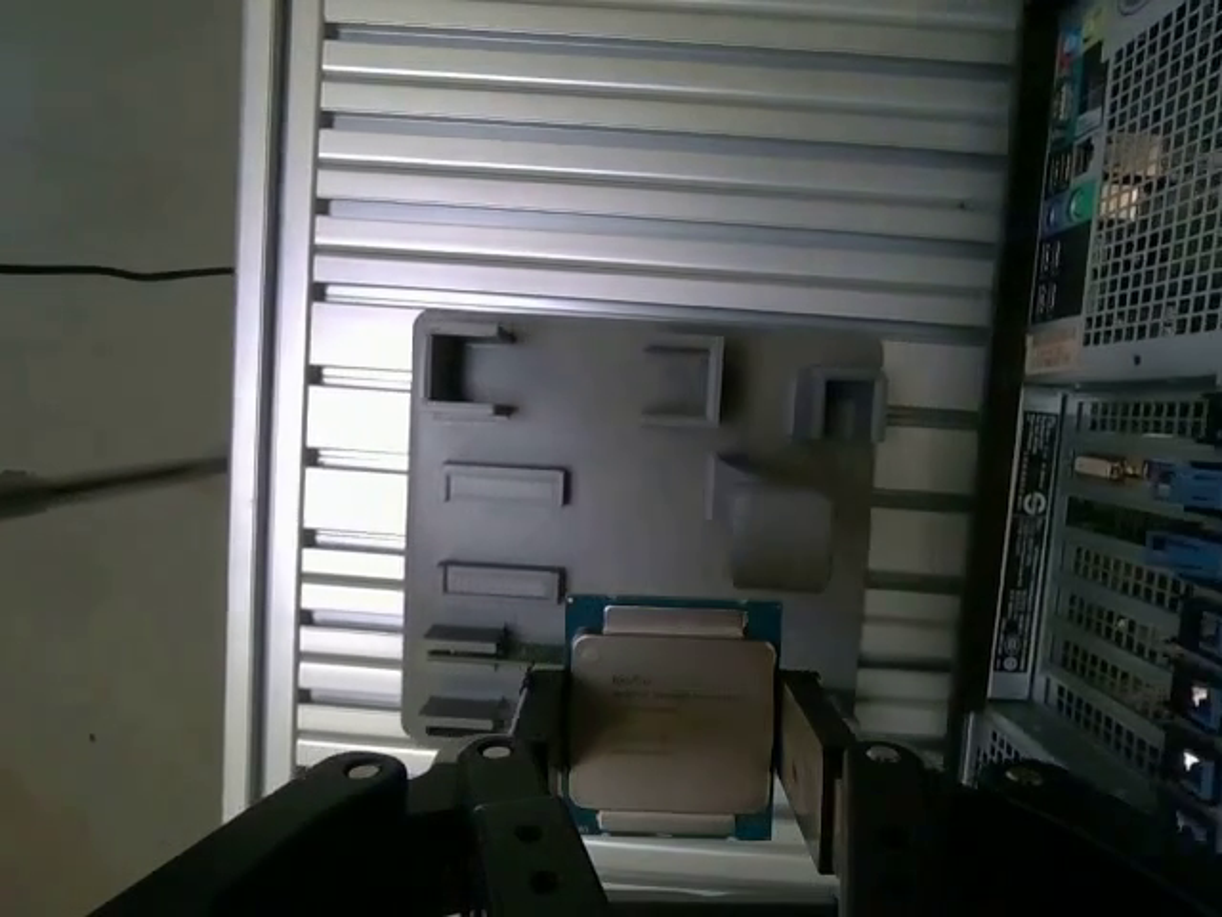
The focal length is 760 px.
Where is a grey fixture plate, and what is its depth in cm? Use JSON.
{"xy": [631, 478], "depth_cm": 35.4}
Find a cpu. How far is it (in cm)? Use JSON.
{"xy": [673, 709], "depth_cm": 15.7}
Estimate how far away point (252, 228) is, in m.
0.35
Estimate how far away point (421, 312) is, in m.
0.35
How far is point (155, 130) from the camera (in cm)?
117.1
